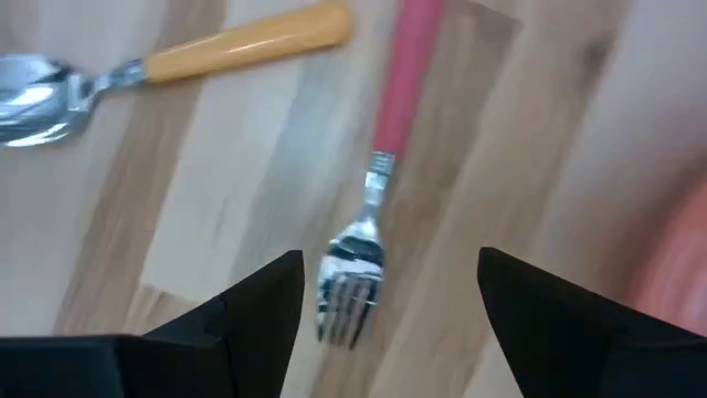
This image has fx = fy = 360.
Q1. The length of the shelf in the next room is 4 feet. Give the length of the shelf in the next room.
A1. The shelf in the next room is 4 feet long.

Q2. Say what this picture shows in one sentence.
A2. A fork with a red handle and a spoon with a yellow-orange handle lie on a wooden surface, with two black gripper fingers in the foreground.

Q3. Please report the distance between the lens and the spoon at pixel (166, 64).
A3. Approximately 16.1 cm.

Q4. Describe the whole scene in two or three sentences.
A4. The camera looks down at a wooden surface made of light and darker brown strips. A metal spoon with a yellow-orange handle lies at the upper left, and a metal fork with a red handle lies near the middle. Two black gripper fingers reach in from the bottom corners, and part of a blurry pinkish-red object shows at the right edge.

Q5. Camera distance of the fork at pixel (370, 210)?
A5. Somewhere near 16.8 cm.

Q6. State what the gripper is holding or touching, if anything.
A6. Nothing; the jaws are open.

